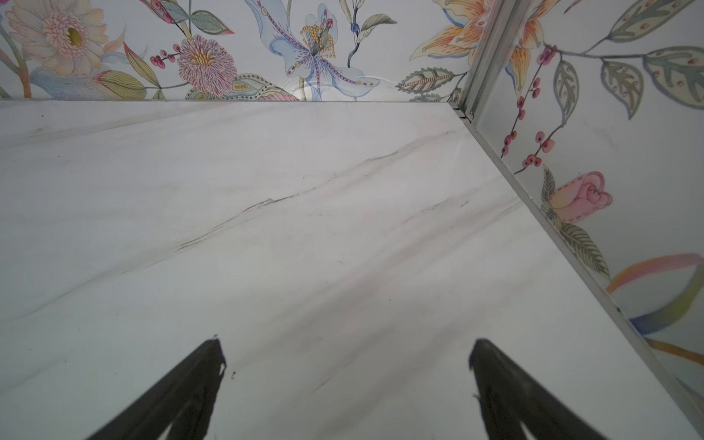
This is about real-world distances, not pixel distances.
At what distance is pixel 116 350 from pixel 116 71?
0.440 m

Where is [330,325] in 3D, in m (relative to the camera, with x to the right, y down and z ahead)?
(-0.017, 0.075, 0.196)

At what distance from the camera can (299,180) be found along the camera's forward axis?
297 millimetres

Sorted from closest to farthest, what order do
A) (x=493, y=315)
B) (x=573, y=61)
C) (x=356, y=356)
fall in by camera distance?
(x=356, y=356) < (x=493, y=315) < (x=573, y=61)

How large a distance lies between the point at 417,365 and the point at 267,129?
0.328 metres

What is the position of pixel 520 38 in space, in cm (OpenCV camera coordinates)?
(25.9, -26.0, 39.1)

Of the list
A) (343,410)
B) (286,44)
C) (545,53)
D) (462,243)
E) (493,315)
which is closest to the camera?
(343,410)

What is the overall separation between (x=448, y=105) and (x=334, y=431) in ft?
1.542

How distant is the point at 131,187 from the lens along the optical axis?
0.268m

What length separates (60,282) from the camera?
19.7 centimetres

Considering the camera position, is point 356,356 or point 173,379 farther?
point 356,356

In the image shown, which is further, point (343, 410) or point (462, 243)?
point (462, 243)

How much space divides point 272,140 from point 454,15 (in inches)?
13.61

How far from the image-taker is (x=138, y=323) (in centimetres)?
18.4

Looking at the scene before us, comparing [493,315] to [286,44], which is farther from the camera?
[286,44]

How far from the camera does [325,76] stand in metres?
0.449

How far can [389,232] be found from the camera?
25.8cm

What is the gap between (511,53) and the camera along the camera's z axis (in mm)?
408

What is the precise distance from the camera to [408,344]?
194 mm

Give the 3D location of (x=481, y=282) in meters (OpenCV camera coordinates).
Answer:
(0.115, 0.051, 0.232)

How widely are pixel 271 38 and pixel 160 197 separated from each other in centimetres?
29.5

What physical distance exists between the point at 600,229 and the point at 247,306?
0.385 m

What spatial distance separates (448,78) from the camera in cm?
47.0
